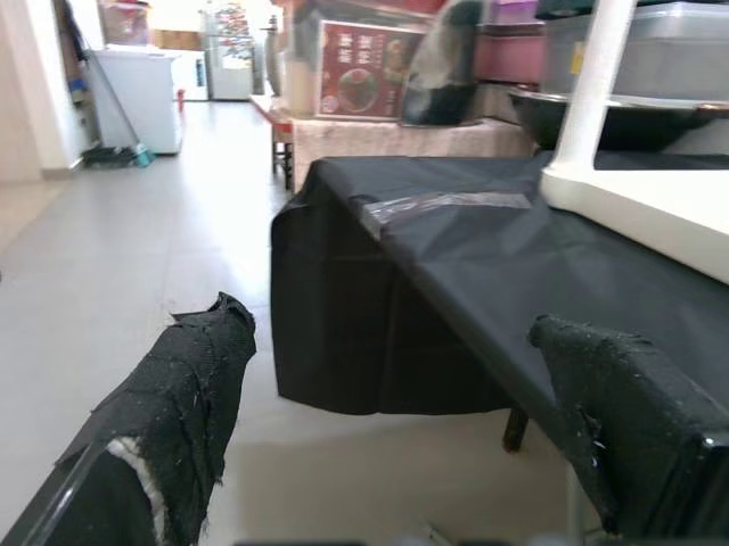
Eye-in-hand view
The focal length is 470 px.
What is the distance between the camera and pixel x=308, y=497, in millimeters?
838 mm
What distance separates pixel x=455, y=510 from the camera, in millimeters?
830 mm
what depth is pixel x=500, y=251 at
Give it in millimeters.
335 mm
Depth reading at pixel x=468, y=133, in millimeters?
978 mm
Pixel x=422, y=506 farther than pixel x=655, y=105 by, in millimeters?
153 mm
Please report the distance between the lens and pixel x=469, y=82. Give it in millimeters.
982 mm
